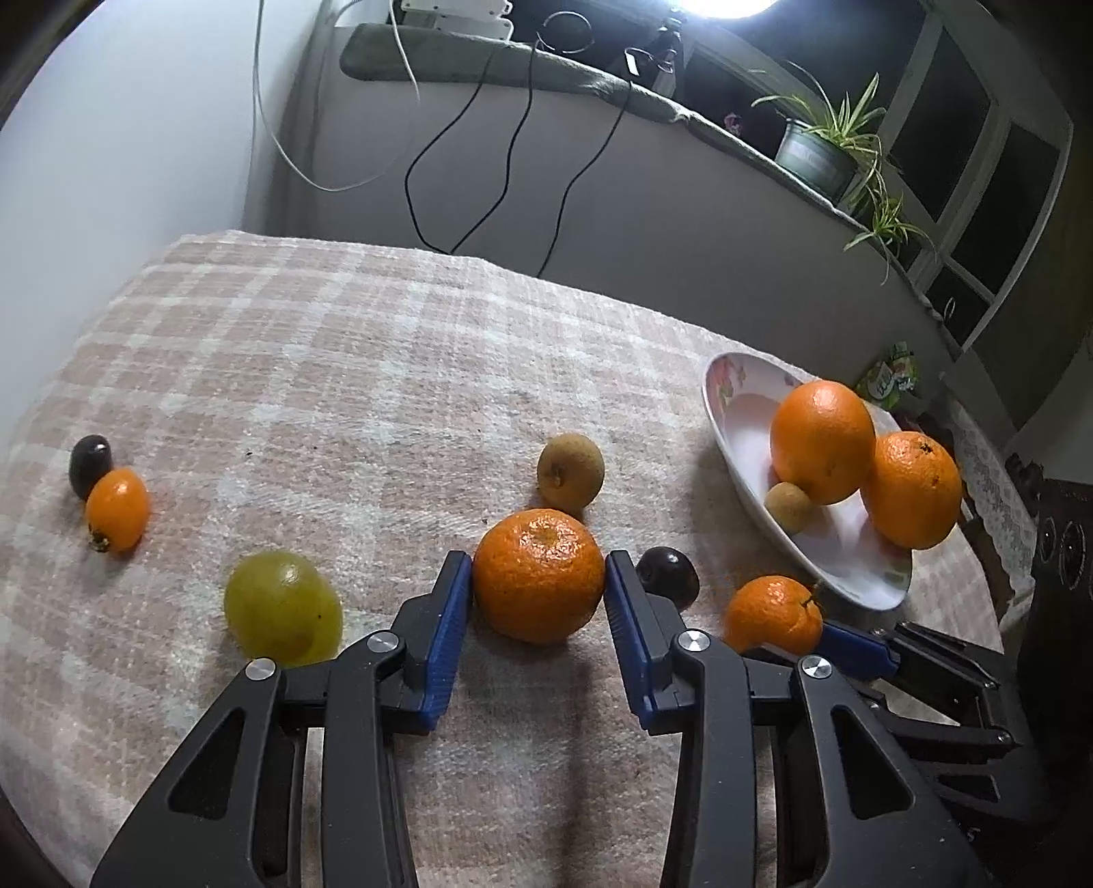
Q1. Where the green fruit at (282, 612) is the reference, is the dark fruit at (666, 572) right or left of it in the photo?
A1. right

Q2. As seen in the frame, should the potted plant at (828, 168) be carried up or down to reach the green fruit at (282, 612)?
A2. down

Q3. Imagine sliding the dark fruit at (666, 572) to where the potted plant at (828, 168) is: how far left/right, up/down and forward/back does it go, by the camera's axes?
A3. right by 17.6 inches / up by 20.6 inches / forward by 12.6 inches

Q4. Is the small orange fruit at (537, 572) too wide to fit in the gripper, which opens to 3 inches? Return a boolean.
A4. false

Q5. In relation to the small orange fruit at (537, 572), is the potted plant right or left in the image?
A5. right

